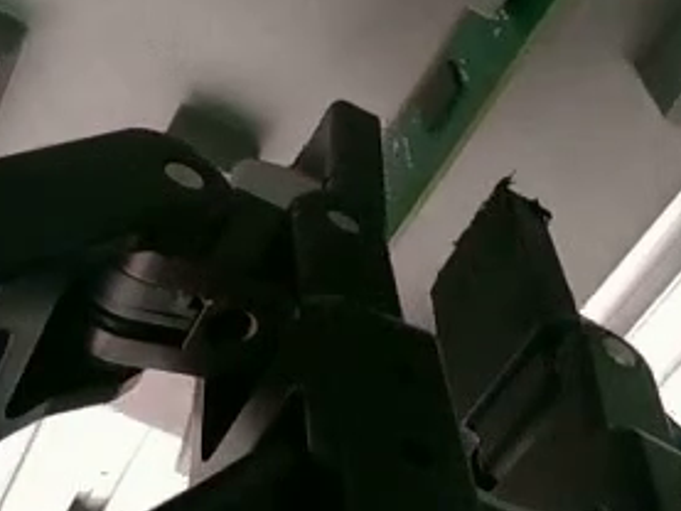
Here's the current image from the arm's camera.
Prompt: What is the depth value of the spot at pixel (502, 369) in centimetres?
Response: 13.1

Prompt: How far are the spot at pixel (502, 369) and the spot at pixel (554, 335) from each other in centimetres?
Response: 0.8

Prompt: Work out whether the spot at pixel (65, 251) or the spot at pixel (586, 101) is the more distant one.
Response: spot at pixel (586, 101)

Prompt: Please report the distance between the lens and the spot at pixel (416, 202). Answer in centimetres.
Response: 15.6

Prompt: If I'm looking through this camera, how far away is the spot at pixel (652, 237) in centimetres?
Response: 19.8

Prompt: How much distance separates the camera from the spot at pixel (679, 237) in centimetres?
Response: 19.8

Prompt: Estimate how far from the lens the spot at pixel (554, 335) is. Answer in centimetres.
Response: 12.9

